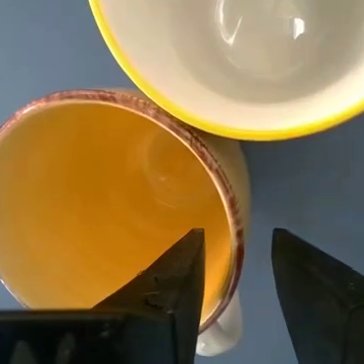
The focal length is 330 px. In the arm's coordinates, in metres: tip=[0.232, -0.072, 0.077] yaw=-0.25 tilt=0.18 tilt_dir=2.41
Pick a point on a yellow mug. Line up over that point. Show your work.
Yellow mug: at (95, 202)
Going straight down, the gripper lands at: (239, 242)
Offset right in the picture ~ -0.063 m
Offset up in the picture ~ 0.004 m
Picture right, in the arm's axes = (cos(yaw), sin(yaw)) = (cos(-0.25), sin(-0.25)) = (0.969, -0.247)
Picture up, in the arm's axes = (-sin(yaw), cos(yaw)) = (0.247, 0.969)
Move = offset right * picture right + offset up * picture up = -0.063 * (0.969, -0.247) + 0.004 * (0.247, 0.969) = (-0.060, 0.019) m
Target = tip + move = (0.232, -0.072) + (-0.060, 0.019) = (0.172, -0.053) m
Distance to move = sqrt((-0.060)**2 + 0.019**2) = 0.063 m
Lined up already (within 0.02 m)? 0.063 >= 0.02, so no
